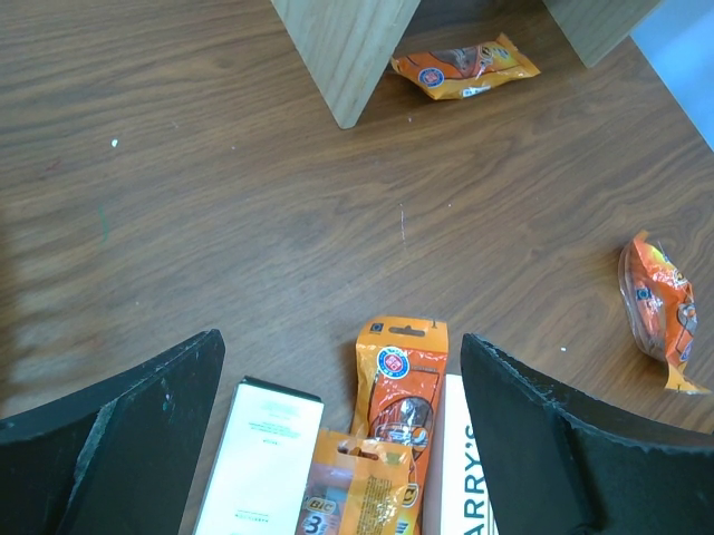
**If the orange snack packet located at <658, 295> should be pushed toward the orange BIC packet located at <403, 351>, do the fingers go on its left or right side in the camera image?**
right

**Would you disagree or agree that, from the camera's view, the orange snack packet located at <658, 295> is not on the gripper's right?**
disagree

